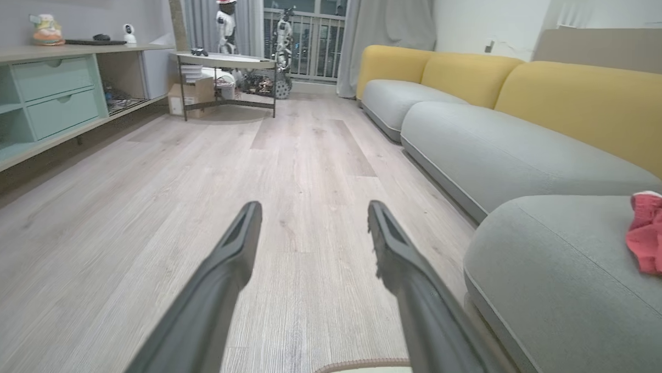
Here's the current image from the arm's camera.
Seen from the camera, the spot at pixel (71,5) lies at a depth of 1.4 m.
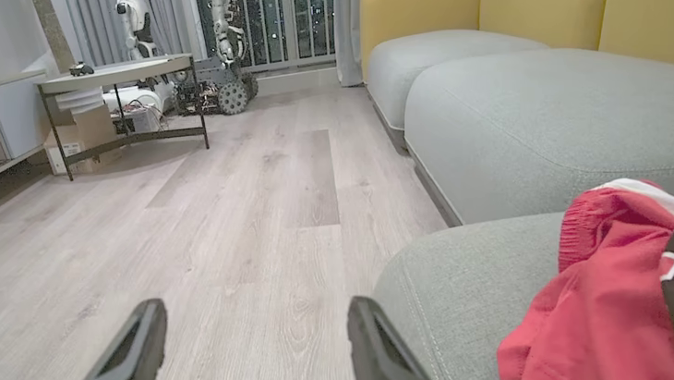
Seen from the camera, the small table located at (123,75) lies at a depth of 1.9 m.
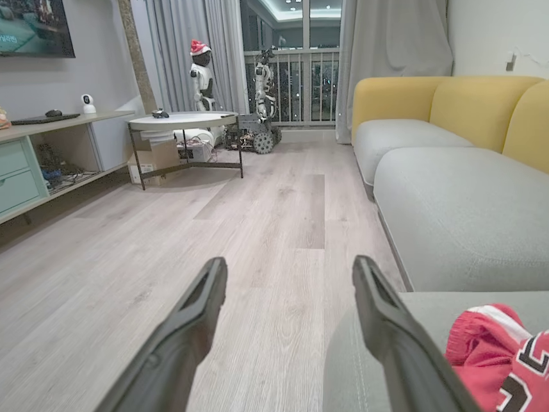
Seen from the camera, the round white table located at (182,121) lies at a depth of 2.2 m.
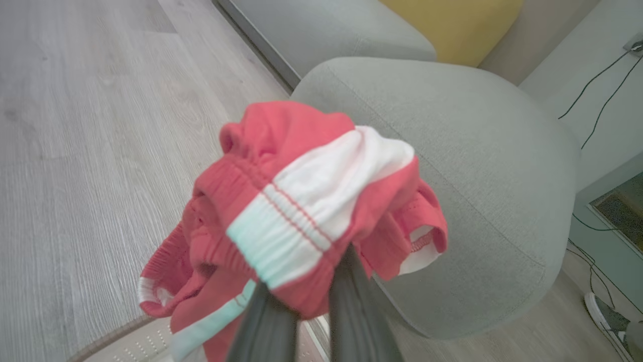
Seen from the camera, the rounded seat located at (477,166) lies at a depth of 0.4 m.
